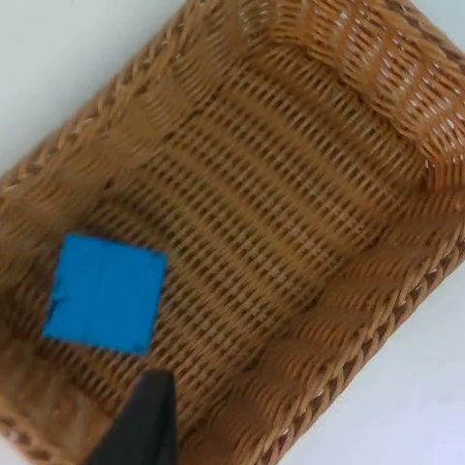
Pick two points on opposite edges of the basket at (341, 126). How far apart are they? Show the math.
Physical size ≈ 28.6 cm
Edges: (12, 442), (430, 23)
Size in the image = √((430 − 12)² + (442 − 23)²) = 592 px
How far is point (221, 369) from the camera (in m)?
0.33
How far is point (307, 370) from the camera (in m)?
0.29
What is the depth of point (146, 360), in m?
0.33
